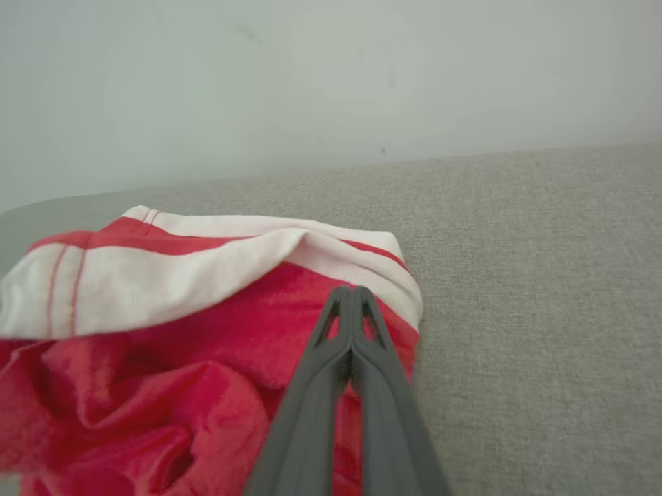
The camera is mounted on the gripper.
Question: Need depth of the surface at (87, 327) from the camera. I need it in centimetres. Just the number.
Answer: 9.9

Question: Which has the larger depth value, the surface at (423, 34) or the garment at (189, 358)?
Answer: surface at (423, 34)

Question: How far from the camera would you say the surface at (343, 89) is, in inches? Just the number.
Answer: 16.8

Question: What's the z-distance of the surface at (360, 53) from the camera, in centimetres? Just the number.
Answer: 38.9

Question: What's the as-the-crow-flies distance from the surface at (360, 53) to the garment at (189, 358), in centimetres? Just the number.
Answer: 38.9

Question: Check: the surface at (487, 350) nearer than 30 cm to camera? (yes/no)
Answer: Yes.

